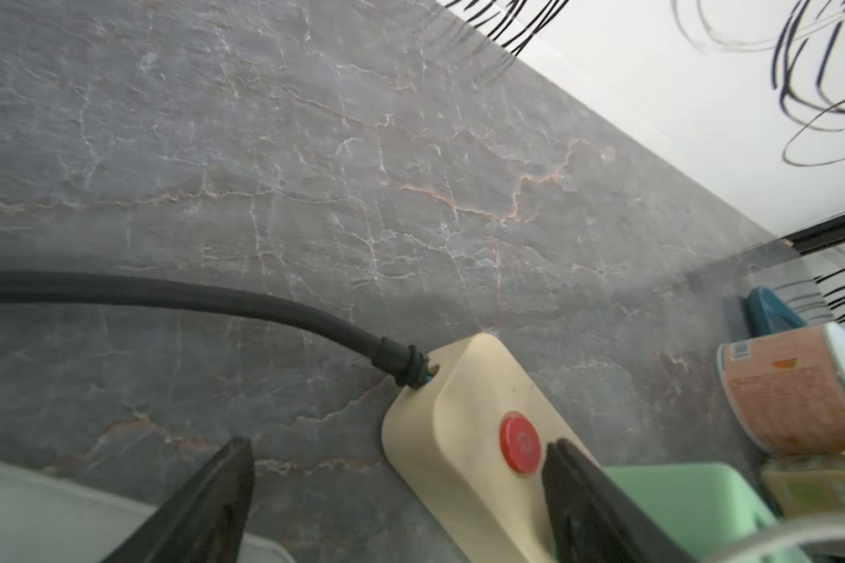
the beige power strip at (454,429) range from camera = 4 inches
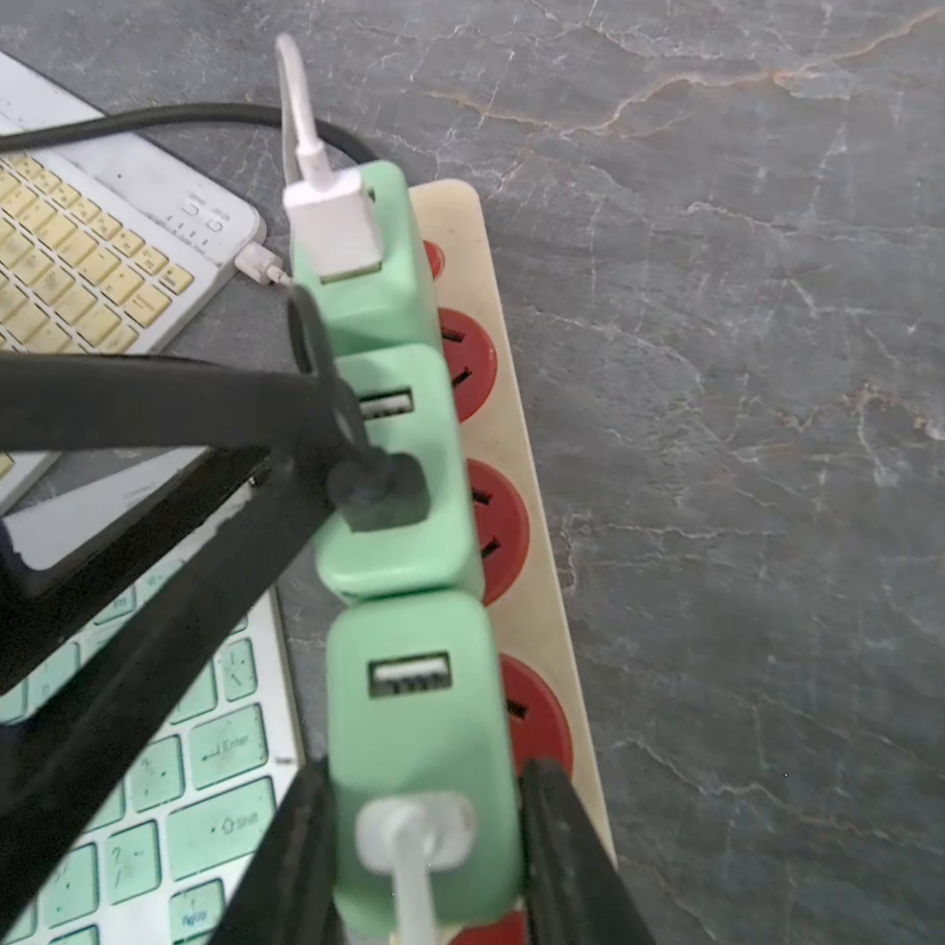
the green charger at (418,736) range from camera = 3 inches
